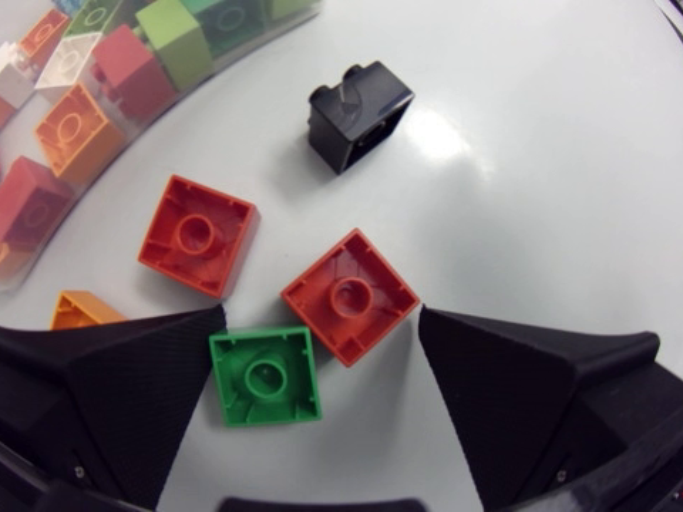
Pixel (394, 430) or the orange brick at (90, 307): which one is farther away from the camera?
pixel (394, 430)
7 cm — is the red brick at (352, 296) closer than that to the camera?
no
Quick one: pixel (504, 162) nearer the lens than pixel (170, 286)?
no
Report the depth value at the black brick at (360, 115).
9 cm
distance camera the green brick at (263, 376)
10 cm
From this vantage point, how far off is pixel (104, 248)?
11 cm
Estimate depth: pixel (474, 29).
14 cm
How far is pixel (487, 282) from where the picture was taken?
13 cm
